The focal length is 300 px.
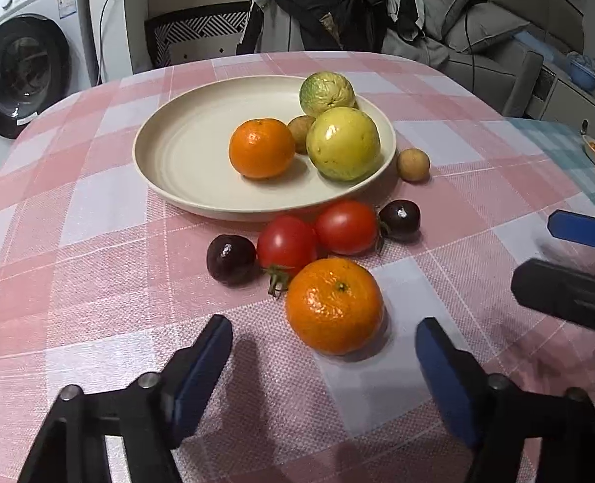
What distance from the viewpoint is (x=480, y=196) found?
0.210 m

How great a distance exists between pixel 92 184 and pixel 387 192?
0.233 meters

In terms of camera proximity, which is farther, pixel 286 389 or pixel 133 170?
pixel 133 170

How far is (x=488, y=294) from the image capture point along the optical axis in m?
0.153

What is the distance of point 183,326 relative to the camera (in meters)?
0.137

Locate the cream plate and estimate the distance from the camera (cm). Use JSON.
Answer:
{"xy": [174, 163], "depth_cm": 21.2}

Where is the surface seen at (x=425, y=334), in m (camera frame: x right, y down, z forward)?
(0.048, 0.035, 0.103)

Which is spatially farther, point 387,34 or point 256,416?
point 387,34

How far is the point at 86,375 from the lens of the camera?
0.374 feet

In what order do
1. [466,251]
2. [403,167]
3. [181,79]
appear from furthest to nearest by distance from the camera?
[181,79] > [403,167] > [466,251]

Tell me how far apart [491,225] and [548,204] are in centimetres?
10.4

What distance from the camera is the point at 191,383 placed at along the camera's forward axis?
7.7 centimetres

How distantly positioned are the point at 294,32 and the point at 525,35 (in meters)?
1.612

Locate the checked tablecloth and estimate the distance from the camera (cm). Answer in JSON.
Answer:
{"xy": [85, 207], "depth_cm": 18.7}

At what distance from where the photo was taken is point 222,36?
1252mm

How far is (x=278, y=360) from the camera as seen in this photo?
130 millimetres

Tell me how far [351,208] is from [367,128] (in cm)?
5.7

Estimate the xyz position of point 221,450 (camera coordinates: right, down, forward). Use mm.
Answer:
(-34, 87, 101)

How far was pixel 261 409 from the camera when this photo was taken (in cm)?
11.4

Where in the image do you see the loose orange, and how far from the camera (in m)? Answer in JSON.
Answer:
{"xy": [334, 306], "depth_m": 0.114}
